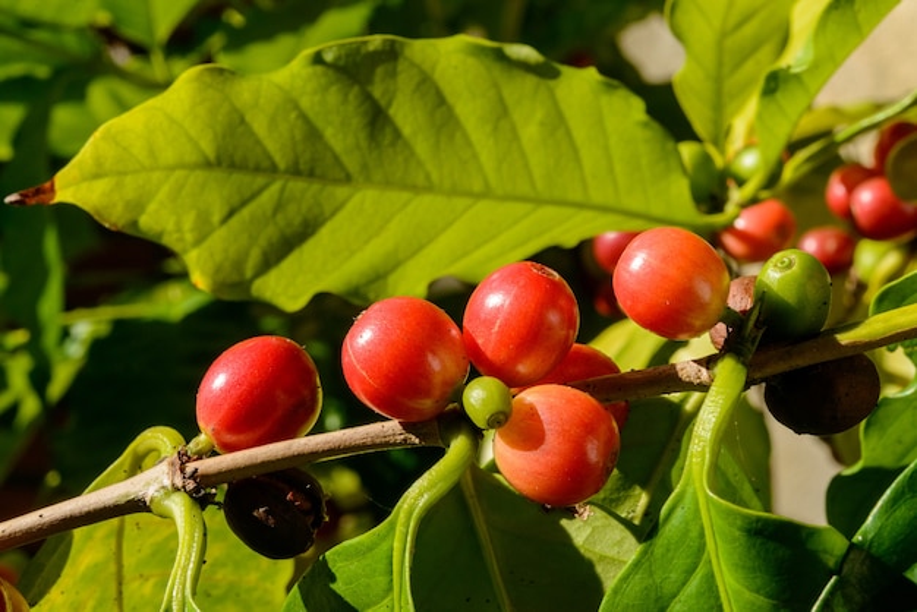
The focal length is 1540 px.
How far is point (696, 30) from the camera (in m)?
0.245
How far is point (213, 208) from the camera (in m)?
0.222
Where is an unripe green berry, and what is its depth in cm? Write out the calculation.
Pixel: (793, 295)
Edge pixels: (790, 338), (796, 249)
Apparent size = √((796 - 790)² + (338 - 249)²) = 89 px
Physical size ≈ 1.0 cm
Distance from the camera = focal length × physical size / apparent size = 1540 × 1.0 / 89 = 17.3 cm
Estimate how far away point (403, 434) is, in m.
0.180
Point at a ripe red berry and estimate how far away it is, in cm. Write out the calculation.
Pixel: (405, 359)
Edge pixels: (356, 319), (453, 396)
Apparent size = √((453 - 356)² + (396 - 319)²) = 124 px
Physical size ≈ 1.4 cm
Distance from the camera = focal length × physical size / apparent size = 1540 × 1.4 / 124 = 17.4 cm
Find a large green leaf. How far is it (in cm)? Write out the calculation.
Pixel: (377, 166)
Edge pixels: (60, 183), (676, 154)
Apparent size = √((676 - 60)² + (183 - 154)²) = 617 px
Physical size ≈ 9.1 cm
Distance from the camera = focal length × physical size / apparent size = 1540 × 9.1 / 617 = 22.7 cm
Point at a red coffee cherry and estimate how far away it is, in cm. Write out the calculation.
Pixel: (557, 445)
Edge pixels: (494, 441), (618, 450)
Apparent size = √((618 - 494)² + (450 - 441)²) = 124 px
Physical size ≈ 1.4 cm
Distance from the camera = focal length × physical size / apparent size = 1540 × 1.4 / 124 = 17.4 cm
